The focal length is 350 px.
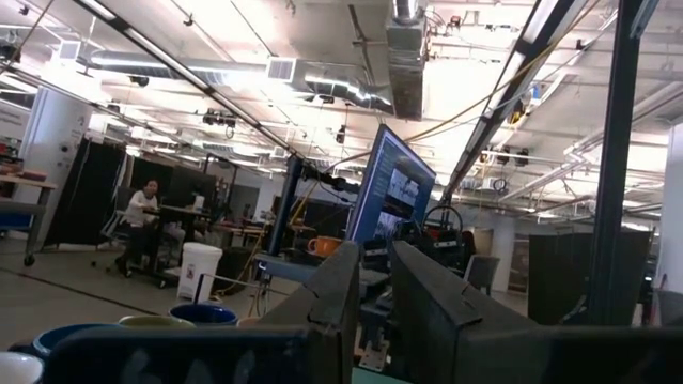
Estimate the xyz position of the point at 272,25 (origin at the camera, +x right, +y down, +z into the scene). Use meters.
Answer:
(-0.680, -1.630, 3.387)

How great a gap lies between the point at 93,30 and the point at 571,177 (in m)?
6.530

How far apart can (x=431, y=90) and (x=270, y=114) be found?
8.412 feet

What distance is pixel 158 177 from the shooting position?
15.743 ft

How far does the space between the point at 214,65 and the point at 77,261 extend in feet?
10.051

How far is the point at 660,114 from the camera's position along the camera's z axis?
331.7 centimetres

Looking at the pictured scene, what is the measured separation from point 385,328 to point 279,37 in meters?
3.447

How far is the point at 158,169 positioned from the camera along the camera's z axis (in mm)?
4834

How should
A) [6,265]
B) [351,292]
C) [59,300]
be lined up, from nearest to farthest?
[351,292] < [59,300] < [6,265]

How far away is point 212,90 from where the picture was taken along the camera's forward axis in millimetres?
4532

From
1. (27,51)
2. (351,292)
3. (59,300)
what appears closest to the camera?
(351,292)

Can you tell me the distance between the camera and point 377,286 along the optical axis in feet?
4.013

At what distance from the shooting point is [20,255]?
422.0 centimetres

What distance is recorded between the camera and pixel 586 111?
3.637 m

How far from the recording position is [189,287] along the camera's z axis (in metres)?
3.833

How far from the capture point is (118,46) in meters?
4.430

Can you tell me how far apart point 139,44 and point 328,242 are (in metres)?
3.598

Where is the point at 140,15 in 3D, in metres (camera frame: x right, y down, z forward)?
(-2.094, -1.837, 3.600)

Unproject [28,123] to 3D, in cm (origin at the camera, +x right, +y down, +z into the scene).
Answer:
(-428.1, -93.4, 472.2)

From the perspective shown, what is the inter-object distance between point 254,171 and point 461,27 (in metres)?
3.623

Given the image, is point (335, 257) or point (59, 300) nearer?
point (335, 257)

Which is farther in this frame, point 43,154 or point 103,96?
point 103,96

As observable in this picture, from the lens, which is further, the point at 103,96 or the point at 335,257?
the point at 103,96
